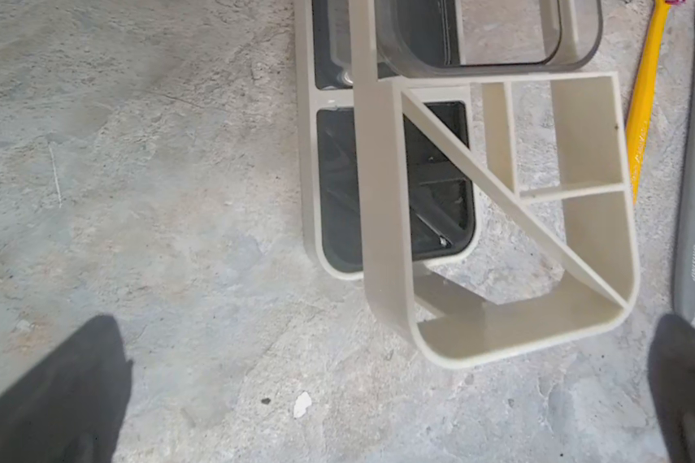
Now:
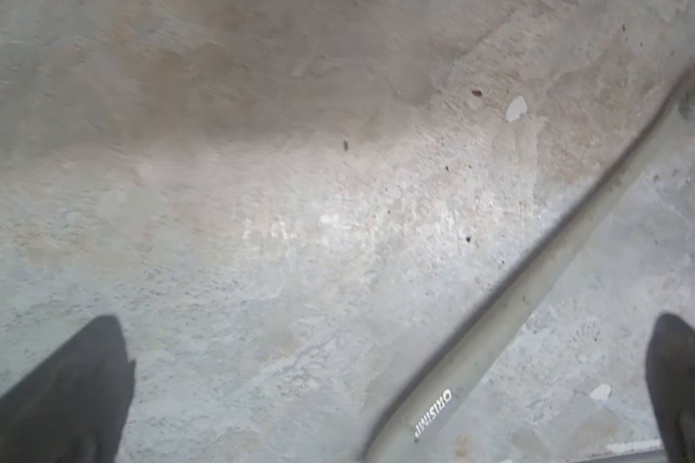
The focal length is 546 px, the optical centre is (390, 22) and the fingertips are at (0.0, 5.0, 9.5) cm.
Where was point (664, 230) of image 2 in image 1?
out of view
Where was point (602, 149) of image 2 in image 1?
[379, 419]
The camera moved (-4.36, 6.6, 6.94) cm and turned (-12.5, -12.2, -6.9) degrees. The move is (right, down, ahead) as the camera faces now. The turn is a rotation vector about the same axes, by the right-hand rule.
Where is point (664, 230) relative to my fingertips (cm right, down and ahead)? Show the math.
In image 1: out of view, so can't triangulate
Depth by eye ≈ 20.6 cm
Right of the camera ≈ 10.4 cm
Down from the camera ≈ 7.3 cm
Offset = (right, down, depth) - fingertips = (10.4, 7.3, 20.6) - (0.0, 5.0, 9.5) = (10.4, 2.3, 11.1) cm
If I closed now, would that point be between the fingertips? no
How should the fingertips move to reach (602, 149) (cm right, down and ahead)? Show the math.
In image 1: (379, 419)
Lens distortion: small
With the camera's turn undone = (379, 419) rotated by (12.5, 12.2, 6.9) degrees = (455, 265)
Disparity in x = 455 - 602 = -147 px
Pixels from centre = 455 - 390 = 65 px
Depth = (focal length × move right - pixels from centre × move ahead) / disparity = (546 × (-4.36) - 65 × 6.94) / (-147) = (-2380.56 - 451.1) / (-147) = -2831.66 / (-147) = 19.3 cm
Right of the camera ≈ 7.5 cm
Down from the camera ≈ 4.2 cm
Offset = (right, down, depth) - fingertips = (7.5, 4.2, 19.3) - (0.0, 5.0, 9.5) = (7.5, -0.8, 9.8) cm
If I closed now, would that point be between the fingertips? no
